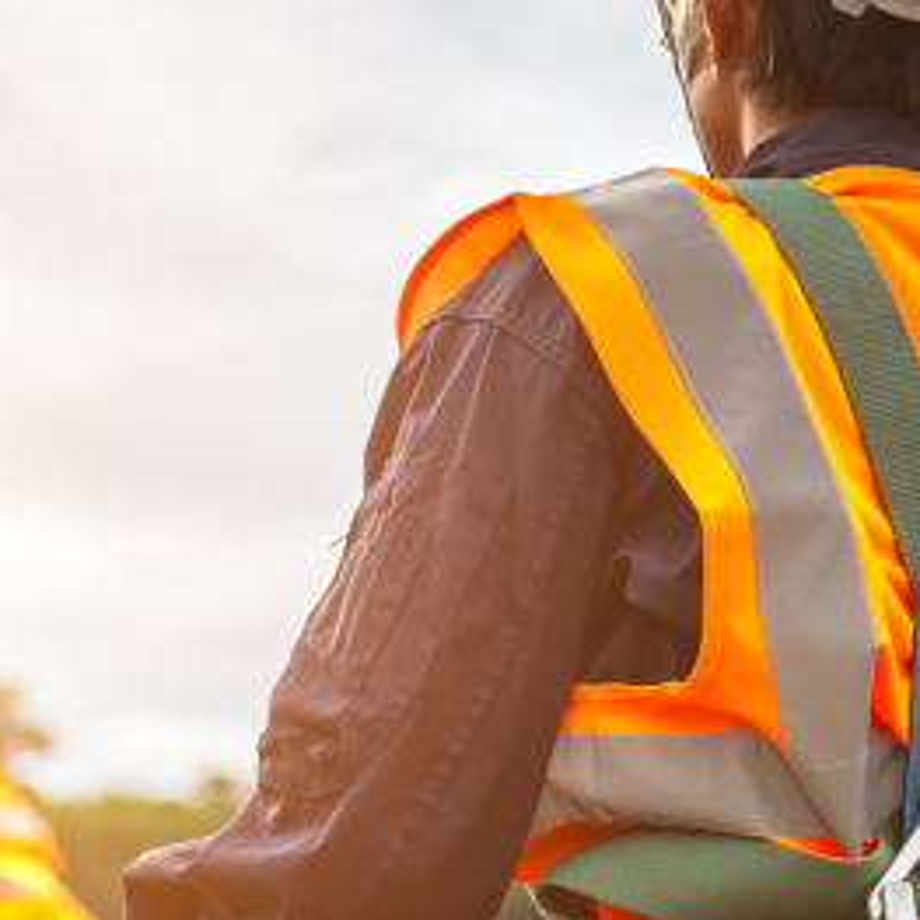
the grey reflective band @ (771,480) camera distance: 4 feet.
